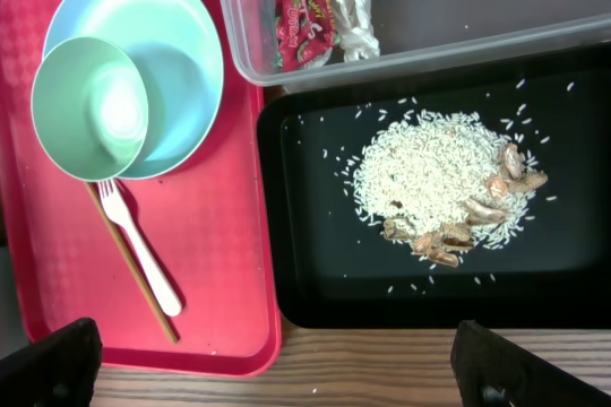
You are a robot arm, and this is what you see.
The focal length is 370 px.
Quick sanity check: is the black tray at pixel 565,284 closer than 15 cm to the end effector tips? no
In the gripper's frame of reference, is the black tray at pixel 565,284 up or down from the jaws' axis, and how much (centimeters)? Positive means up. -10.2
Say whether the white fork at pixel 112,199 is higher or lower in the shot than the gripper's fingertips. higher
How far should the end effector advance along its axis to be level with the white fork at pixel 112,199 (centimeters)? 25.5
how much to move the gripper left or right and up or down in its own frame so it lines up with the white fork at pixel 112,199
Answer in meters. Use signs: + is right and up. (-0.162, -0.075)
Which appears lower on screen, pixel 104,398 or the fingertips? pixel 104,398
